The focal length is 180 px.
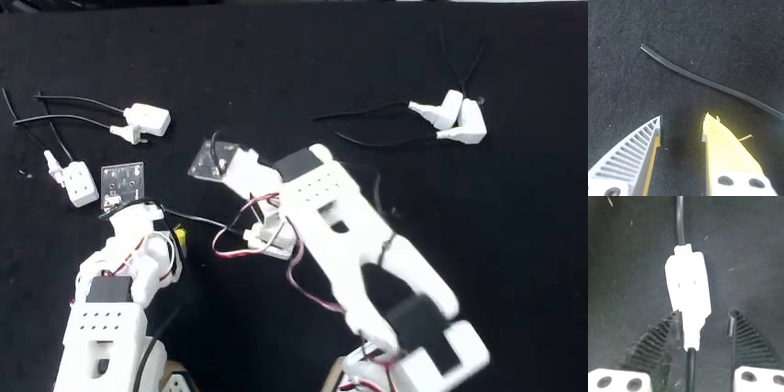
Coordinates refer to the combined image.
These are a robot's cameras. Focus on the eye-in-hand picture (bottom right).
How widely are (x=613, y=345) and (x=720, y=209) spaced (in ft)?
0.507

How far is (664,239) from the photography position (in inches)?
5.57

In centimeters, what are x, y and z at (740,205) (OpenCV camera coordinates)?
(3.8, -6.3, 12.9)

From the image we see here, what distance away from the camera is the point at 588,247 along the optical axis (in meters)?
0.147

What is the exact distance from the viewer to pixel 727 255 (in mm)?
144

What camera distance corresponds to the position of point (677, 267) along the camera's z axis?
14.0 centimetres

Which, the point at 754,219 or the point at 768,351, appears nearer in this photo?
the point at 768,351

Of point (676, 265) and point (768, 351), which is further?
point (676, 265)

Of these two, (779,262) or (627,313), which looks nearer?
(779,262)

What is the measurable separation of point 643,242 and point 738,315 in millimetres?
88

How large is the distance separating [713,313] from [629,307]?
75 mm

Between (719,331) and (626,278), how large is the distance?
0.096 m

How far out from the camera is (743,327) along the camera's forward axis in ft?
0.352

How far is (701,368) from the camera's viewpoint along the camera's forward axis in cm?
19.5

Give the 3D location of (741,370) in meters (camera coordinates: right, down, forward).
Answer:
(0.023, 0.031, 0.076)

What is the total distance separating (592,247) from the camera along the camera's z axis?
14.7cm

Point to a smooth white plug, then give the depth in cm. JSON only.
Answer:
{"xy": [687, 284], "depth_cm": 13.6}

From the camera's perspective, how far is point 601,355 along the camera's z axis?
0.629ft
